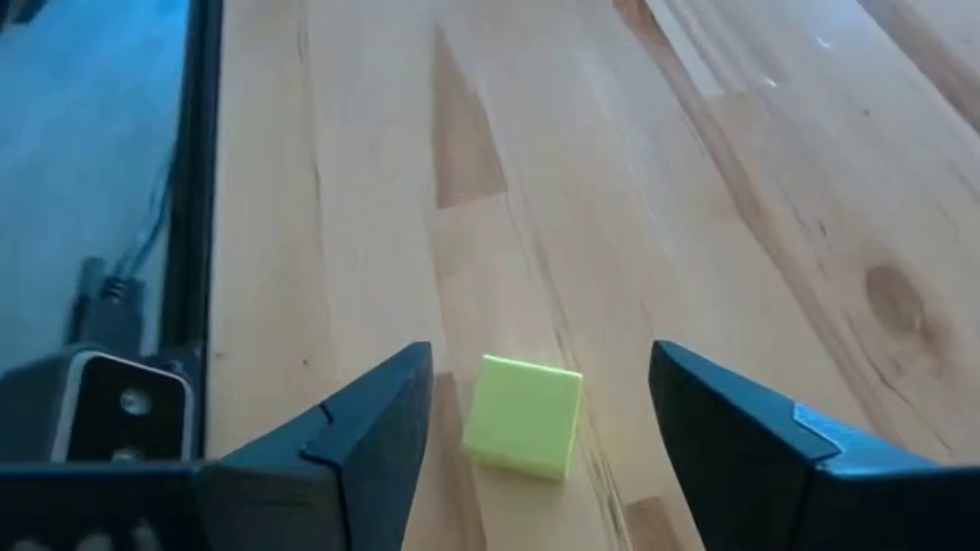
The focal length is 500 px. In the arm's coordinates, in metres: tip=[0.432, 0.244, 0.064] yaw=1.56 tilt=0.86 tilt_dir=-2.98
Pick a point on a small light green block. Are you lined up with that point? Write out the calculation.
Small light green block: at (518, 435)
Spot straight below the gripper: (560, 399)
Error right in the image ≈ -0.012 m
Error up in the image ≈ -0.010 m
Image right, in the arm's axes = (cos(yaw), sin(yaw)) = (cos(1.56), sin(1.56)) = (0.011, 1.000)
Image up, in the arm's axes = (-sin(yaw), cos(yaw)) = (-1.000, 0.011)
Move = error right * image right + error up * image up = -0.012 * (0.011, 1.000) + (-0.010) * (-1.000, 0.011) = (0.010, -0.012) m
Goal = tip + move = (0.432, 0.244) + (0.010, -0.012) = (0.442, 0.232) m
Length of the move = sqrt(0.010^2 + (-0.012)^2) = 0.016 m
Lined up (within 0.02 m)? 0.016 < 0.02, so yes
